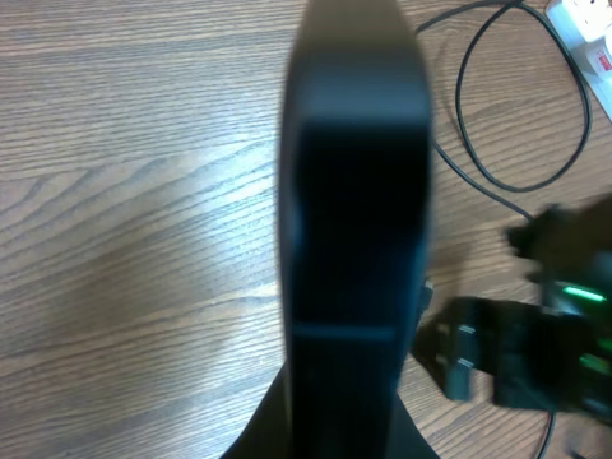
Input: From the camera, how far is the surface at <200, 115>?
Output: approx. 34.2 centimeters
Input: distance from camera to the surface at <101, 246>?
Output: approx. 31.8 centimeters
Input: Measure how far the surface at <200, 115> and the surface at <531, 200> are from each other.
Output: approx. 34.8 centimeters
